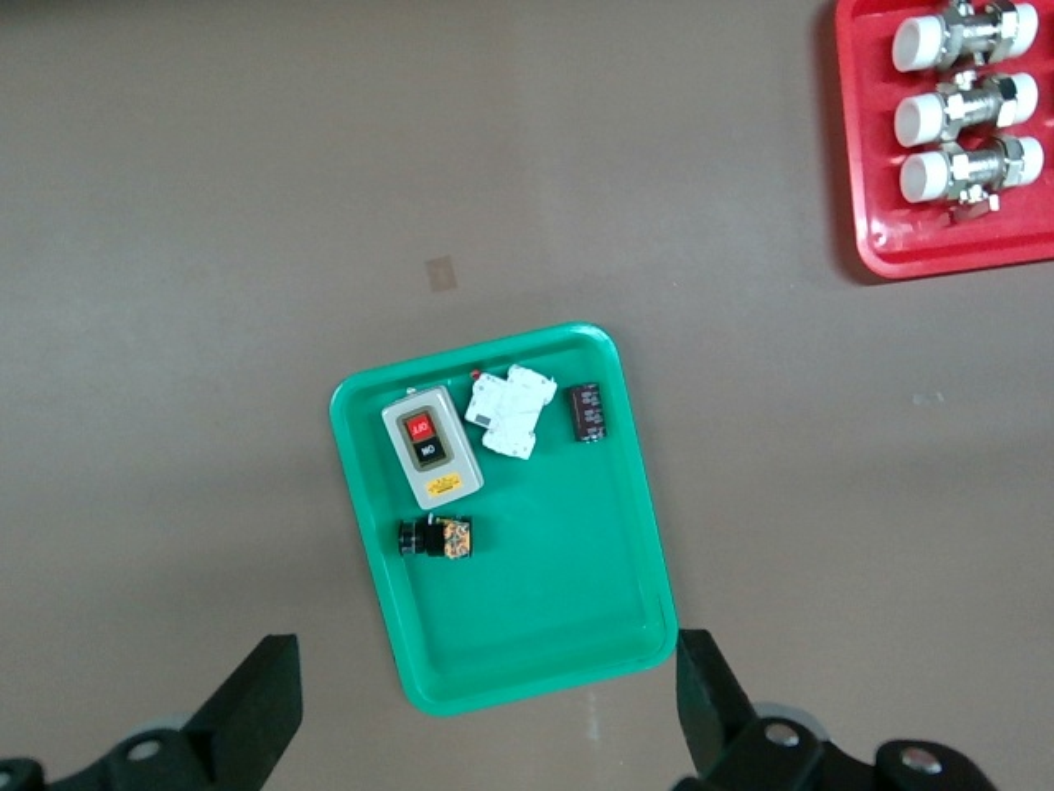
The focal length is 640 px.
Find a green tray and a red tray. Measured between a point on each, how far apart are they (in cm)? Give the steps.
Green tray: at (557, 602), depth ≈ 61.6 cm
Red tray: at (906, 239), depth ≈ 58.9 cm
Difference across the image ≈ 47.3 cm
Depth difference = 61.6 − 58.9 = 2.7 cm
Total distance = √(difference across the image² + depth difference²) = √(47.3² + 2.7²) = 47.4 cm
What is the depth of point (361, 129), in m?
0.569
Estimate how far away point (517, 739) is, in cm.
63.2
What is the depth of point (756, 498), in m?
0.612
